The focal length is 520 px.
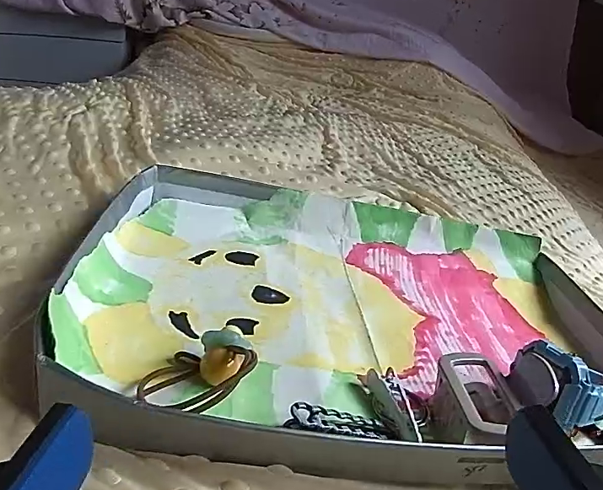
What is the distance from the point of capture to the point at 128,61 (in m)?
1.223

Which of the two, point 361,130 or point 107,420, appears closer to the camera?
point 107,420

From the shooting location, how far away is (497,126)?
1089 mm

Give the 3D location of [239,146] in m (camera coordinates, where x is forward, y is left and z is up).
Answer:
(0.520, 0.063, 0.101)

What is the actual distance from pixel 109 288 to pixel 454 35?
58.29 inches

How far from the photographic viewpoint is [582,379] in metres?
0.229

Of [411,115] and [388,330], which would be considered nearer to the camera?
[388,330]

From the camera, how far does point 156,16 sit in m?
1.150

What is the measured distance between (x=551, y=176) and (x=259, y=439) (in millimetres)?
1147

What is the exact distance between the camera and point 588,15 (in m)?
1.438

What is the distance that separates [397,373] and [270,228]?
165 mm

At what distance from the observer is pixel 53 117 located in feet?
1.563

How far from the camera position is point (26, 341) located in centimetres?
21.5

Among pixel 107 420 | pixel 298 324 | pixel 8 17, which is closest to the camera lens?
pixel 107 420

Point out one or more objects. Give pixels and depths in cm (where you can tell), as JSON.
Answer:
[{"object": "yellow bead", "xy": [207, 374], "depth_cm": 22.7}, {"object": "grey buckle", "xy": [469, 403], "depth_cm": 21.6}, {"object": "grey tray", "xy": [224, 441], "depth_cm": 17.9}, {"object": "dark chain", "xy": [334, 420]}, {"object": "blue watch", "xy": [570, 386], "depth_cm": 23.1}]

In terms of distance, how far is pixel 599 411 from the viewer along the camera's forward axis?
0.239 m

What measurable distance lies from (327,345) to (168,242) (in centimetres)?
13.2

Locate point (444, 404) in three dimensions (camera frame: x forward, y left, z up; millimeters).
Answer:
(232, -68, -75)
